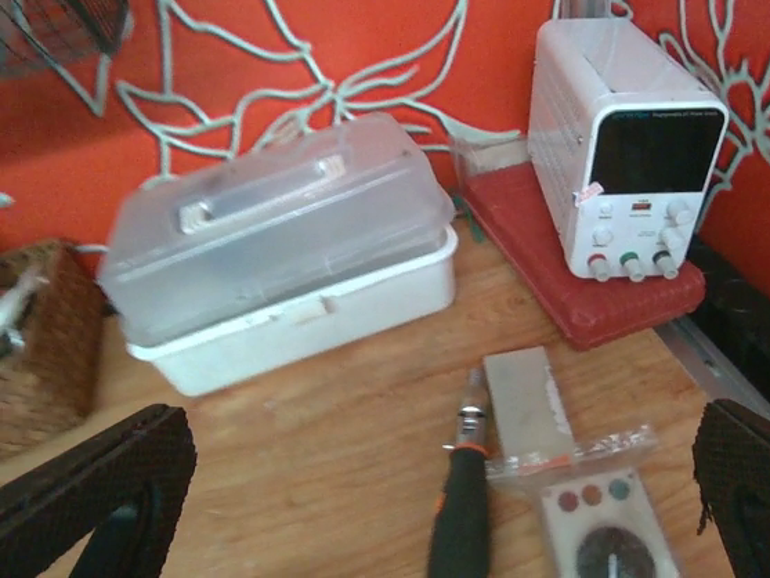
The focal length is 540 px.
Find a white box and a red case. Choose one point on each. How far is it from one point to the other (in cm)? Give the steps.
White box: at (266, 339), depth: about 42.8 cm
Red case: at (590, 311), depth: about 40.5 cm
Offset across the image: about 25.4 cm
Depth offset = 42.8 - 40.5 = 2.3 cm
Straight-line distance = sqrt(offset across the image^2 + depth offset^2) = sqrt(25.4^2 + 2.3^2) = 25.5 cm
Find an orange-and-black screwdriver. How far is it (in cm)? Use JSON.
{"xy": [462, 530], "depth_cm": 30.5}
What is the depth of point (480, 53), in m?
0.54
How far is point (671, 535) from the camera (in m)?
0.32
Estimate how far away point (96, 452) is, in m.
0.07
